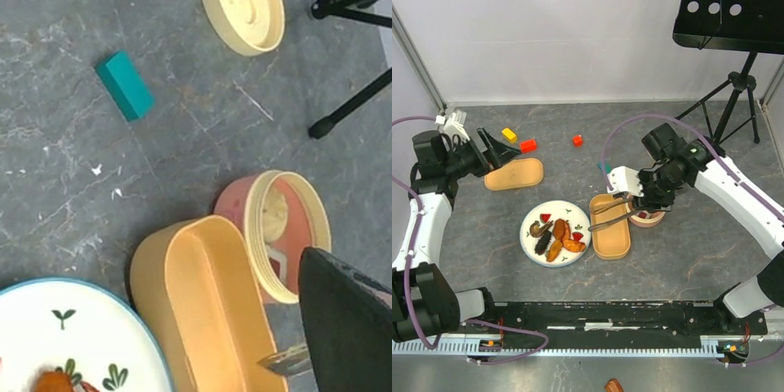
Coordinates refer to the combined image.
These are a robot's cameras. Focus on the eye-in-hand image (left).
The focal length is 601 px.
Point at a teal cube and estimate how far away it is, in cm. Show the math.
Pixel: (126, 83)
Endpoints: (108, 57), (143, 115)
Apparent span = √((143 - 108)² + (115 - 57)²) = 68 px
Physical span ≈ 5.2 cm
Distance from the camera = focal length × physical span / apparent span = 601 × 5.2 / 68 = 46.0 cm
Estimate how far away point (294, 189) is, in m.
0.549
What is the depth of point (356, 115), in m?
0.766
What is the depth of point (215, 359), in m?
0.490
